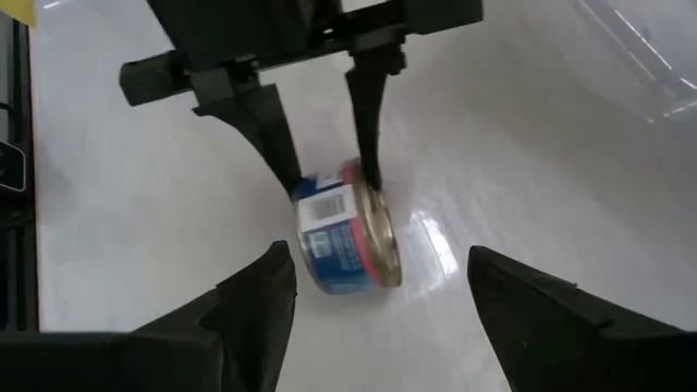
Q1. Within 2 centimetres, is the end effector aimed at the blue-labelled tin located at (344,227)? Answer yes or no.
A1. no

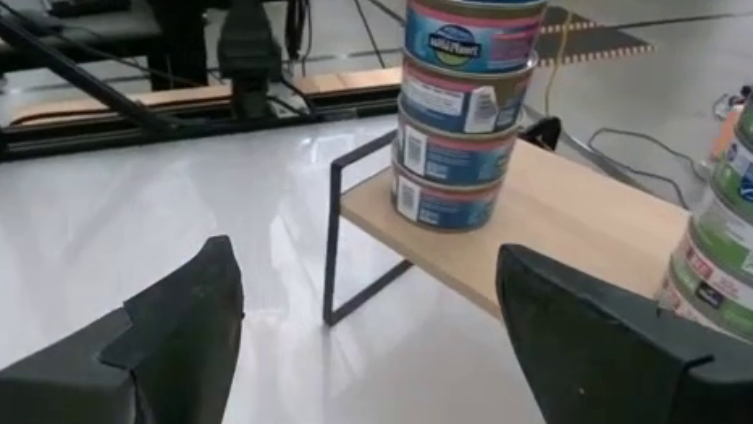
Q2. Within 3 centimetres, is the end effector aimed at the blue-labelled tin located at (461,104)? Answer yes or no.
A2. no

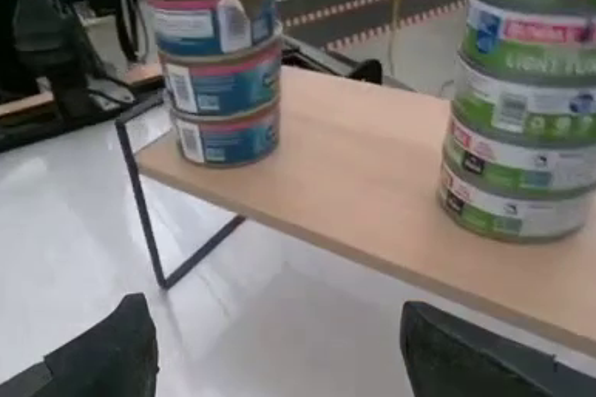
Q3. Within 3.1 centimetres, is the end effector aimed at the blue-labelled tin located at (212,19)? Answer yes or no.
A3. no

